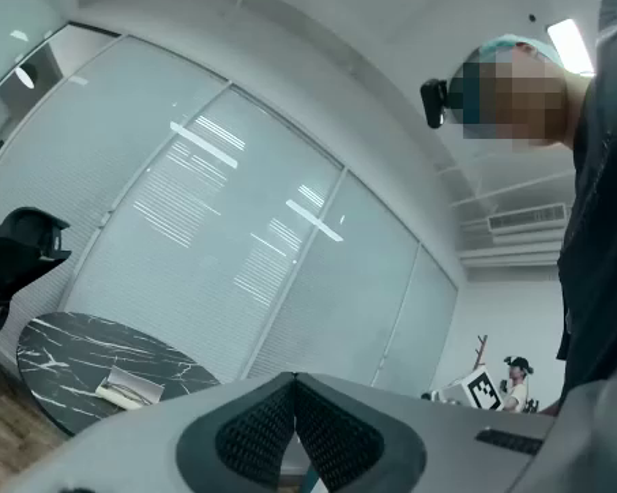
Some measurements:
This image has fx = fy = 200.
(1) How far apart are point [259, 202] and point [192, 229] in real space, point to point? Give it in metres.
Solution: 0.4 metres
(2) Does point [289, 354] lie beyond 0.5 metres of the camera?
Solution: yes
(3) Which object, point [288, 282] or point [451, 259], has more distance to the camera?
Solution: point [451, 259]
